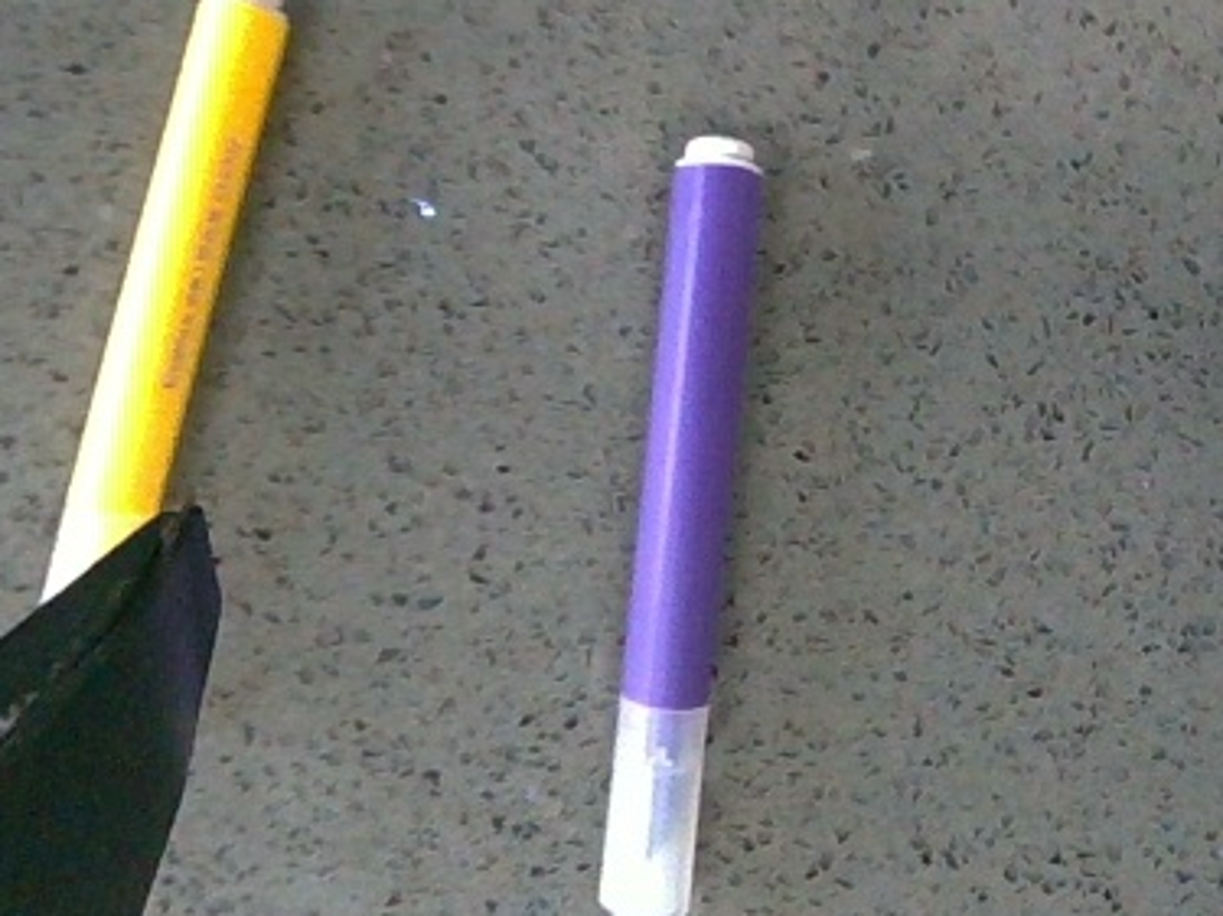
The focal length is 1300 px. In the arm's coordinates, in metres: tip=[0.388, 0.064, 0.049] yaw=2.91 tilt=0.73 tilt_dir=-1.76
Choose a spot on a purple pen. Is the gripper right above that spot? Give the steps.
Purple pen: pixel (696, 454)
Spot straight below the gripper: (667, 551)
Gap right in the picture ~ 0.004 m
Gap up in the picture ~ 0.016 m
Picture right, in the arm's axes = (cos(yaw), sin(yaw)) = (cos(2.91), sin(2.91)) = (-0.973, 0.230)
Picture up, in the arm's axes = (-sin(yaw), cos(yaw)) = (-0.230, -0.973)
Move = gap right * picture right + gap up * picture up = 0.004 * (-0.973, 0.230) + 0.016 * (-0.230, -0.973) = (-0.008, -0.015) m
Goal = tip + move = (0.388, 0.064) + (-0.008, -0.015) = (0.380, 0.049) m
Length of the move = sqrt((-0.008)**2 + (-0.015)**2) = 0.017 m
Lined up (within 0.02 m)? 0.017 < 0.02, so yes
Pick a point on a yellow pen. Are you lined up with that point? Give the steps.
Yellow pen: pixel (181, 262)
Spot straight below the gripper: (667, 551)
Gap right in the picture ~ -0.086 m
Gap up in the picture ~ 0.047 m
Picture right, in the arm's axes = (cos(yaw), sin(yaw)) = (cos(2.91), sin(2.91)) = (-0.973, 0.230)
Picture up, in the arm's axes = (-sin(yaw), cos(yaw)) = (-0.230, -0.973)
Move = gap right * picture right + gap up * picture up = -0.086 * (-0.973, 0.230) + 0.047 * (-0.230, -0.973) = (0.073, -0.066) m
Goal = tip + move = (0.388, 0.064) + (0.073, -0.066) = (0.461, -0.002) m
Length of the move = sqrt(0.073**2 + (-0.066)**2) = 0.098 m
Lined up (within 0.02 m)? 0.098 >= 0.02, so no
